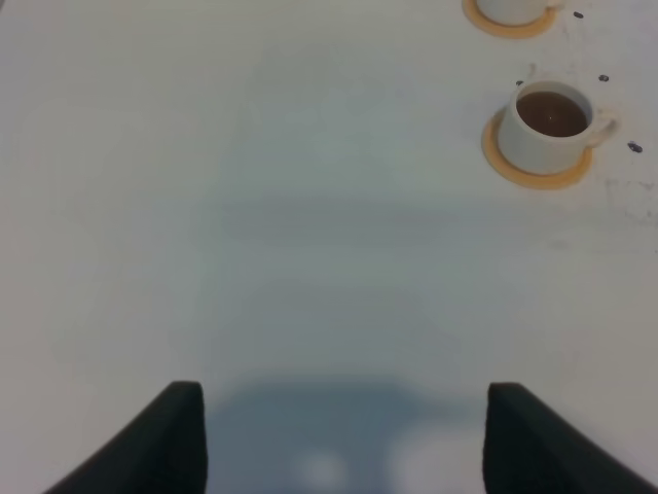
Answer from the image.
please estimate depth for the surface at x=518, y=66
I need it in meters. about 0.460 meters
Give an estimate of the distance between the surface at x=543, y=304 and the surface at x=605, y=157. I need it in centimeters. about 12.5 centimeters
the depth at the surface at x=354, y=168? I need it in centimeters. about 40.6 centimeters
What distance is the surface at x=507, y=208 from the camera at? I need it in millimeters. about 391 millimeters
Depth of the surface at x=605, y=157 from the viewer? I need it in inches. about 16.3 inches
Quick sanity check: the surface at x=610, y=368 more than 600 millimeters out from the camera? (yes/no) no
